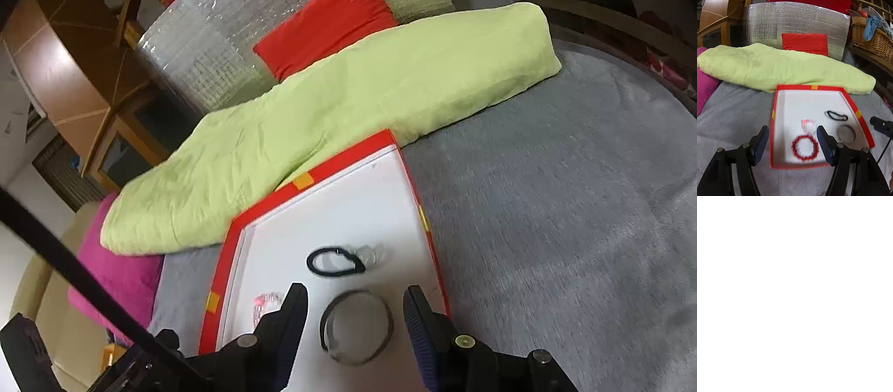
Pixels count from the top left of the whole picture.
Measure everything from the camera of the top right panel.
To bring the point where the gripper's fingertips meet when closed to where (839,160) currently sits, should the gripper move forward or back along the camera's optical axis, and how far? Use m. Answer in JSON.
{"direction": "back", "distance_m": 0.075}

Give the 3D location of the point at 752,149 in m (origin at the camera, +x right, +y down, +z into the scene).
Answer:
(-0.037, 0.045, 0.065)

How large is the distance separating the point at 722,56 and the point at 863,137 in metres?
0.553

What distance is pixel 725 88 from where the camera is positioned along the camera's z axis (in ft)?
1.014

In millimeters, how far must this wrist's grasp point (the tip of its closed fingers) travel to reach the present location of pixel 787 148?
84

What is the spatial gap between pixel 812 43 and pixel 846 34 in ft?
1.260

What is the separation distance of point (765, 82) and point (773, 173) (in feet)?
0.880

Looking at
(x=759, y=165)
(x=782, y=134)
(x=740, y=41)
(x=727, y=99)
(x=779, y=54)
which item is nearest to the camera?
(x=759, y=165)

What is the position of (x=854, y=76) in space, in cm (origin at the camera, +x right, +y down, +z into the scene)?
(28.7, -10.5, 37.1)

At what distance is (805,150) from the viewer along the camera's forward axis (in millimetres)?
175

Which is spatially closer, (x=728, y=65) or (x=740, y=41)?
(x=728, y=65)

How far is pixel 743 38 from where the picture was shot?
2.128 ft

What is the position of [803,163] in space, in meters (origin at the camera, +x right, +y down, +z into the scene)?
(0.017, 0.132, 0.153)

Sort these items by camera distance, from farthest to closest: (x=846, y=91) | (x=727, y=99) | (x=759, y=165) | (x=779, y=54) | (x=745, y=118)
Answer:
(x=779, y=54) → (x=846, y=91) → (x=727, y=99) → (x=745, y=118) → (x=759, y=165)

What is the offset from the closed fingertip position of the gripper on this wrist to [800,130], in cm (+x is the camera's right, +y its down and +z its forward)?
(1.8, 3.6, 8.9)

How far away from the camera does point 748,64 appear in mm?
281

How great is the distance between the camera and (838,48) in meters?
0.764

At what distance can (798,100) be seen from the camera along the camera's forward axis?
306mm

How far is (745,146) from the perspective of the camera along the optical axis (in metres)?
0.068

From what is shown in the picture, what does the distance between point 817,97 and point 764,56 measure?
29.6 cm

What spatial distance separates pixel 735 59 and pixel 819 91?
33.8cm

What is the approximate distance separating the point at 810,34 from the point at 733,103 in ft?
2.600

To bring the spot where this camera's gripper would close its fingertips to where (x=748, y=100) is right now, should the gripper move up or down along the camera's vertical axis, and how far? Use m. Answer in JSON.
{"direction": "up", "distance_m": 0.035}

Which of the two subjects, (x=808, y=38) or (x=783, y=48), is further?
(x=783, y=48)

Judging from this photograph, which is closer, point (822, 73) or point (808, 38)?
point (822, 73)

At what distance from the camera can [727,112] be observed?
0.764 ft

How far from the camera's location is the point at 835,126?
230 millimetres
